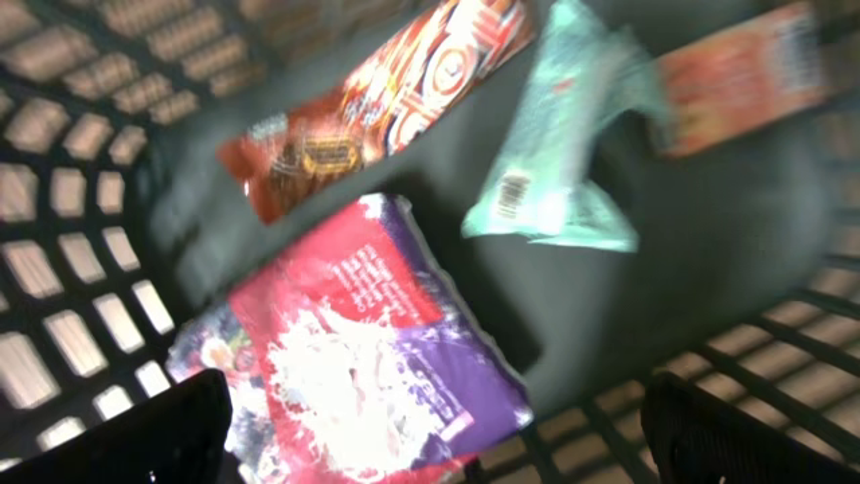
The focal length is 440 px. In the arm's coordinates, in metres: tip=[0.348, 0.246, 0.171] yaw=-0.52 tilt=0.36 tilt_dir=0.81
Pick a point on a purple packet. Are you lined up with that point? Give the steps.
Purple packet: pixel (352, 338)
Going straight down, the gripper lands at: (411, 297)
Gap right in the picture: about -0.025 m
Gap up in the picture: about -0.017 m
Picture right, in the arm's axes = (cos(yaw), sin(yaw)) = (cos(-0.52), sin(-0.52)) = (0.868, -0.497)
Picture up, in the arm's axes = (-sin(yaw), cos(yaw)) = (0.497, 0.868)
Move = gap right * picture right + gap up * picture up = -0.025 * (0.868, -0.497) + (-0.017) * (0.497, 0.868) = (-0.030, -0.002) m
Target = tip + move = (0.348, 0.246) + (-0.030, -0.002) = (0.318, 0.244) m
Length of the move = sqrt((-0.030)^2 + (-0.002)^2) = 0.030 m
Lined up (within 0.02 m)? 0.030 >= 0.02, so no
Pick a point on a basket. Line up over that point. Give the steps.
Basket: pixel (67, 338)
Going straight down, the gripper lands at: (411, 297)
Gap right in the picture: about -0.135 m
Gap up in the picture: about -0.013 m
Picture right, in the arm's axes = (cos(yaw), sin(yaw)) = (cos(-0.52), sin(-0.52)) = (0.868, -0.497)
Picture up, in the arm's axes = (-sin(yaw), cos(yaw)) = (0.497, 0.868)
Move = gap right * picture right + gap up * picture up = -0.135 * (0.868, -0.497) + (-0.013) * (0.497, 0.868) = (-0.124, 0.056) m
Target = tip + move = (0.348, 0.246) + (-0.124, 0.056) = (0.224, 0.302) m
Length of the move = sqrt((-0.124)^2 + 0.056^2) = 0.136 m
Lined up to begin with (within 0.02 m)? 0.136 >= 0.02, so no
